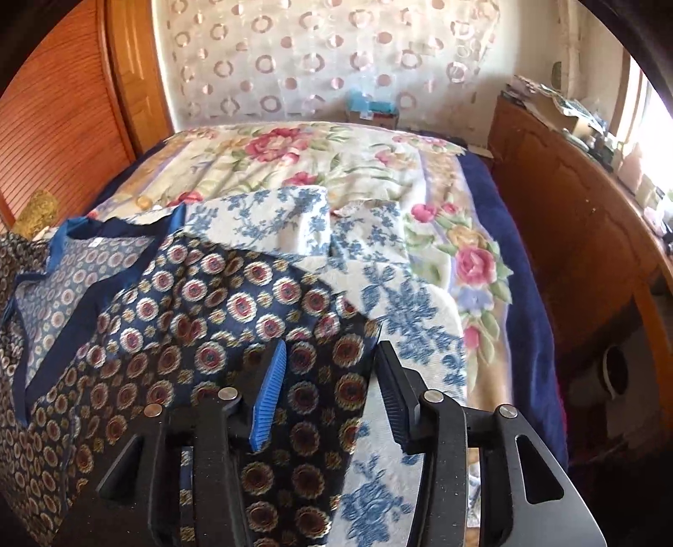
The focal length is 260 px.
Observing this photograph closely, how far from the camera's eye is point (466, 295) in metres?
0.47

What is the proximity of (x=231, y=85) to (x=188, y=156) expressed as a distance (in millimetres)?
1031

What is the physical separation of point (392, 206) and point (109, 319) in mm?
550

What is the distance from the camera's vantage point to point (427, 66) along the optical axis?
1112 millimetres

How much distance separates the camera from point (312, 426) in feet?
0.33

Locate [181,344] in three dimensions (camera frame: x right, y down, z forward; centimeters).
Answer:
(-7.7, 3.4, 11.5)

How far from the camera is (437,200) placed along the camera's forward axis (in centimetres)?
65.8

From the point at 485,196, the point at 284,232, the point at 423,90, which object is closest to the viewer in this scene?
the point at 284,232

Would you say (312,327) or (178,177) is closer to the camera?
(312,327)

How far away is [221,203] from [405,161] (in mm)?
668

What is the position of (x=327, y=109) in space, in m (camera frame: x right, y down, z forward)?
(-0.020, -1.142, 1.483)

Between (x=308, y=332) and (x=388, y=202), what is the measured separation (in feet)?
1.67

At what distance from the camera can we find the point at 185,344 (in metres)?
0.11

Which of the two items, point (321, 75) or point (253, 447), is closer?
point (253, 447)

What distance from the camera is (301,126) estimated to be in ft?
3.18

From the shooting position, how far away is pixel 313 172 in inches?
29.03

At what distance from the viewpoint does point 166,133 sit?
5.060ft

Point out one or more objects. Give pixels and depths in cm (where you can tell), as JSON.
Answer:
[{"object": "floral bedspread", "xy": [295, 155], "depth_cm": 79.5}, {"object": "wooden cabinet", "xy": [568, 201]}]
